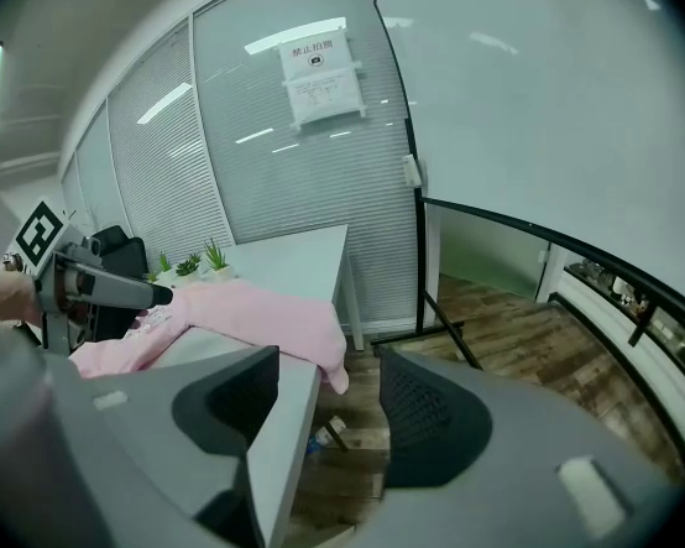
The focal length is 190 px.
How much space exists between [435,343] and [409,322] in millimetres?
215

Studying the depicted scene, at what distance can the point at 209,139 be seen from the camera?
724 mm

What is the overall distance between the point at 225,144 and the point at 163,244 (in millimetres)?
921

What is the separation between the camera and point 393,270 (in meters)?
1.030

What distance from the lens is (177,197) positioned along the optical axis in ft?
2.877

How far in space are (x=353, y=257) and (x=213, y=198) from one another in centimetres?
87.6

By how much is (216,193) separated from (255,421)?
1.142 metres

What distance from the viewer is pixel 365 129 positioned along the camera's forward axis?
70.5cm

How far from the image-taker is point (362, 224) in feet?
3.016

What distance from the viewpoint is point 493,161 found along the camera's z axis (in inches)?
10.89

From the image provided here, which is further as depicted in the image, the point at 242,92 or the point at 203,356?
the point at 242,92

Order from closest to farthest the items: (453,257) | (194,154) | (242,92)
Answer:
(242,92)
(194,154)
(453,257)

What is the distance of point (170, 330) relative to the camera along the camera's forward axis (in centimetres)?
28.3

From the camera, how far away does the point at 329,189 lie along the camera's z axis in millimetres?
846

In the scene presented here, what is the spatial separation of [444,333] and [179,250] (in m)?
1.867

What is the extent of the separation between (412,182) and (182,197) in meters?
1.292

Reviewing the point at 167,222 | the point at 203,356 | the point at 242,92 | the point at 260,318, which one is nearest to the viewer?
the point at 203,356

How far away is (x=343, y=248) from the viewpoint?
0.551 m

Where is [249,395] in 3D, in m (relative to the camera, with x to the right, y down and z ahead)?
(-0.036, 0.049, 0.062)

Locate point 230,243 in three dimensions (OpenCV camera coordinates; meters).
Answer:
(-0.666, -0.178, 0.994)

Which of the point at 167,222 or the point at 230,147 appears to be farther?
the point at 167,222

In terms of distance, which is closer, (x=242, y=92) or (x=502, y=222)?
(x=502, y=222)

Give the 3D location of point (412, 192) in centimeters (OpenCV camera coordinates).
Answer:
(34.1, -38.8, 82.8)
